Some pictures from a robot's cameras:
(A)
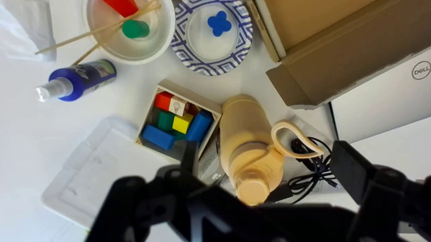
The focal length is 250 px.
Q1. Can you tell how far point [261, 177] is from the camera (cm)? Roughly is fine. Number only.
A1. 30

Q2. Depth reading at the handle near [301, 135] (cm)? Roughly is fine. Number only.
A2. 27

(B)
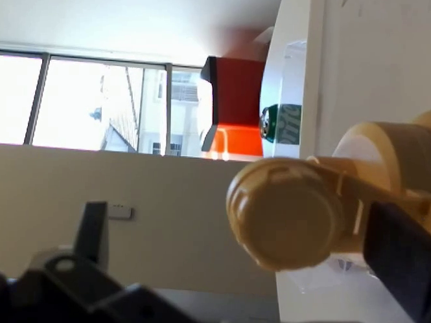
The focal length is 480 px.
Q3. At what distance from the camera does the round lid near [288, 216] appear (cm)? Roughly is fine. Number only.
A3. 22

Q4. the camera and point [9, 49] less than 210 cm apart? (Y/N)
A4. N

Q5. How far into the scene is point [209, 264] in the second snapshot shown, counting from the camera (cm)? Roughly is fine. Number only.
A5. 272

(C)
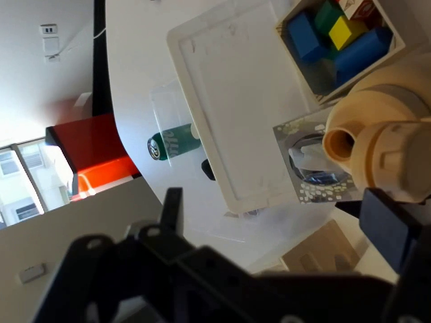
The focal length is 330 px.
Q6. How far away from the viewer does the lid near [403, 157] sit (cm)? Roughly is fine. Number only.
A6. 19

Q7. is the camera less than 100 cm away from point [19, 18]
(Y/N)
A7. N

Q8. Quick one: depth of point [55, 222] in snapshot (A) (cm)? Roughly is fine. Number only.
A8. 65

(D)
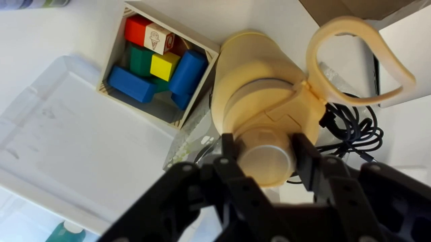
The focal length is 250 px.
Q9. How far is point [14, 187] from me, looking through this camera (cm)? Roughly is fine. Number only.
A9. 35

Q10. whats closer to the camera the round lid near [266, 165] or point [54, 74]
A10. round lid near [266, 165]

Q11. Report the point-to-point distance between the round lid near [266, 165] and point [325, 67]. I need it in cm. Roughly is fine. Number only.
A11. 29

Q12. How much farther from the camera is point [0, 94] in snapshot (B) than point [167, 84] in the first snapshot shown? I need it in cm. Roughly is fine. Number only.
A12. 411

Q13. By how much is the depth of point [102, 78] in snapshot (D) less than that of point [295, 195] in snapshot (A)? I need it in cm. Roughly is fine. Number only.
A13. 21

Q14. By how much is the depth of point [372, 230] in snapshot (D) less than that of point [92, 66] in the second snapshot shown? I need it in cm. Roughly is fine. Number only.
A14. 511

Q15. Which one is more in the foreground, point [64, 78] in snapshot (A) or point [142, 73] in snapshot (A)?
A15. point [64, 78] in snapshot (A)

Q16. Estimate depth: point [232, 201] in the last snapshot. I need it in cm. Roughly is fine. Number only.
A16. 9

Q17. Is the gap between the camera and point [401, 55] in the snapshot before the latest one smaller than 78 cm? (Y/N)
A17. Y

